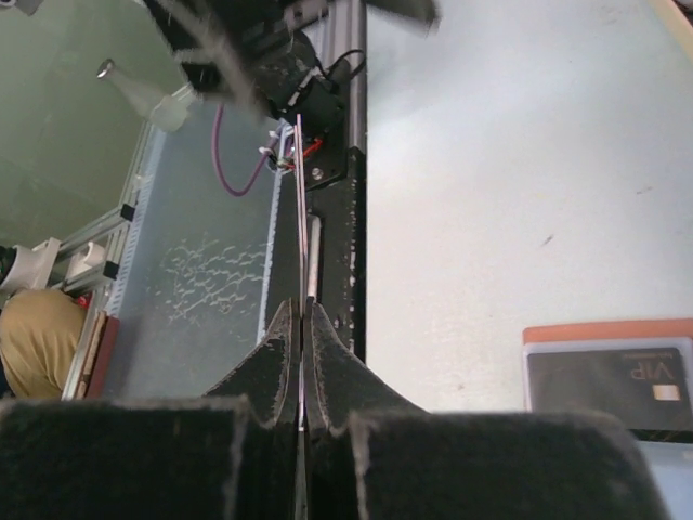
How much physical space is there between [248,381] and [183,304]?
59.0 cm

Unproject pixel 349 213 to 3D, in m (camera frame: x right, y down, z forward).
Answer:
(0.002, -0.050, 0.517)

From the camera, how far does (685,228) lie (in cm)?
32.9

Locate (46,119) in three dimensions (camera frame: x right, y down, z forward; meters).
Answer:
(-0.964, -0.450, 1.410)

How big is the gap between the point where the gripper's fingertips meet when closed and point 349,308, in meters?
0.32

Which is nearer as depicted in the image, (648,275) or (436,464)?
(436,464)

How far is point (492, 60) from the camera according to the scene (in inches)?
19.33

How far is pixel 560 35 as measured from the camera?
454 millimetres

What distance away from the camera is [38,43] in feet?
4.05

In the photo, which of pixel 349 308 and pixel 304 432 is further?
pixel 349 308

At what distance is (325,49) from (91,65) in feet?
3.31

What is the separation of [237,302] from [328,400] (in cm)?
50.7

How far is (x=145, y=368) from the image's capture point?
0.62 m

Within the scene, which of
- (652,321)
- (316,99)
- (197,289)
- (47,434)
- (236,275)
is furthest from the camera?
(197,289)

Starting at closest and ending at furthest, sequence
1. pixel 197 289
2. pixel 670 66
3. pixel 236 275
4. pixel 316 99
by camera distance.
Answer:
pixel 670 66, pixel 316 99, pixel 236 275, pixel 197 289

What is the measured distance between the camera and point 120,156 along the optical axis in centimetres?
158.7

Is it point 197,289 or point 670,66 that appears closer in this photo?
point 670,66

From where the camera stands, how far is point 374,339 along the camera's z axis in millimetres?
435

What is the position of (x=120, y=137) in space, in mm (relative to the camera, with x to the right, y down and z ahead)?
(-772, -419, 1528)

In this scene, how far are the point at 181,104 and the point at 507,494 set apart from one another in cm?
96.9

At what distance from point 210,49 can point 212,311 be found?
441 millimetres

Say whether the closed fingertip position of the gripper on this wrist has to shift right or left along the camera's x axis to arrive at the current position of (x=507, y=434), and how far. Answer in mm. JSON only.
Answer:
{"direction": "right", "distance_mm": 25}

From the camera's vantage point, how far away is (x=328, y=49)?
682 mm

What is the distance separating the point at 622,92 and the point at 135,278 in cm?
68.8

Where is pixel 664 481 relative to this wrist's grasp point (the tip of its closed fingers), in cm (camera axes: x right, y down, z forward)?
(19.1, 10.7, 12.6)

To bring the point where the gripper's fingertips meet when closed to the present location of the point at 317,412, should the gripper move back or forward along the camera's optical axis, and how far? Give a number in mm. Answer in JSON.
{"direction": "back", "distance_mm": 80}

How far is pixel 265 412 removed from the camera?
0.07 m
